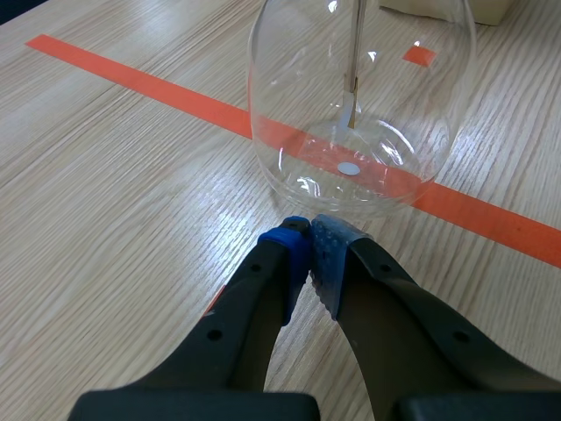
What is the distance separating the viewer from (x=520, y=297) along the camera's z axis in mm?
141

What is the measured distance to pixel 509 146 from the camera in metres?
0.186

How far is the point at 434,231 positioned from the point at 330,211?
50mm

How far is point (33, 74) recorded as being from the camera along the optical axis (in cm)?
28.4

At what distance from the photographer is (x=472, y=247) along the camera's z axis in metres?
0.156

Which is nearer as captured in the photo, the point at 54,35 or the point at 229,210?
the point at 229,210

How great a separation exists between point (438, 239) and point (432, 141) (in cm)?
6.5

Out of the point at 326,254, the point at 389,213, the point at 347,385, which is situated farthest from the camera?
the point at 389,213

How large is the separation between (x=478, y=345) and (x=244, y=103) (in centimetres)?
20.6

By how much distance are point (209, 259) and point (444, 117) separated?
0.519 feet

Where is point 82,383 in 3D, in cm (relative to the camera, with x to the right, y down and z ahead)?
(-8.3, 6.9, 14.1)

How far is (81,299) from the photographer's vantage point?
163 mm

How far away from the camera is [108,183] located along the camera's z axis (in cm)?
20.4

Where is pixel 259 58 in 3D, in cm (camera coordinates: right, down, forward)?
(-1.8, -12.1, 26.0)

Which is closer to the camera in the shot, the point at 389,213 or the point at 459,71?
the point at 389,213

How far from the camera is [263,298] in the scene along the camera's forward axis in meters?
0.081

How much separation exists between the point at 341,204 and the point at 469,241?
0.062m

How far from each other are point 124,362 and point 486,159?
7.99 inches

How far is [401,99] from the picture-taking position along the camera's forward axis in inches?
8.54

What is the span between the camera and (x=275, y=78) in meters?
0.243

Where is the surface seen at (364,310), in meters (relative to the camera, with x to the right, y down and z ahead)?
(0.022, 0.025, 0.093)

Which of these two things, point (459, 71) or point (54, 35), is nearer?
point (459, 71)

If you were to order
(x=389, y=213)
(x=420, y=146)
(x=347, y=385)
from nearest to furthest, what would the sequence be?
(x=347, y=385) → (x=389, y=213) → (x=420, y=146)
